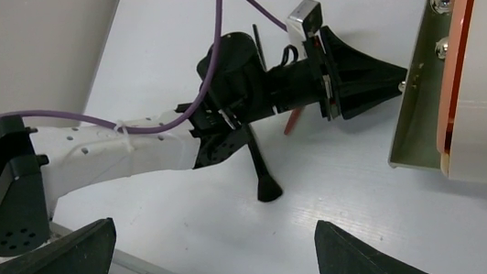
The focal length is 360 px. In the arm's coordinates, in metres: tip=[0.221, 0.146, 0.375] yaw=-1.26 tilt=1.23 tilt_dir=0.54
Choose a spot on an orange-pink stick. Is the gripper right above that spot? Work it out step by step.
Orange-pink stick: at (292, 121)
Where the gripper would land: (384, 270)
Offset right in the picture ≈ -0.104 m
Offset up in the picture ≈ 0.221 m
Picture right, in the arm's axes = (cos(yaw), sin(yaw)) = (cos(-1.26), sin(-1.26)) = (0.306, -0.952)
Picture up, in the arm's axes = (-sin(yaw), cos(yaw)) = (0.952, 0.306)
Move = offset right · picture right + offset up · picture up = -0.104 · (0.306, -0.952) + 0.221 · (0.952, 0.306) = (0.179, 0.167) m
Goal = tip + move = (0.221, 0.146) + (0.179, 0.167) = (0.400, 0.313) m
Distance to move = √(0.179² + 0.167²) = 0.245 m
Lined up (within 0.02 m)? 0.245 ≥ 0.02, so no
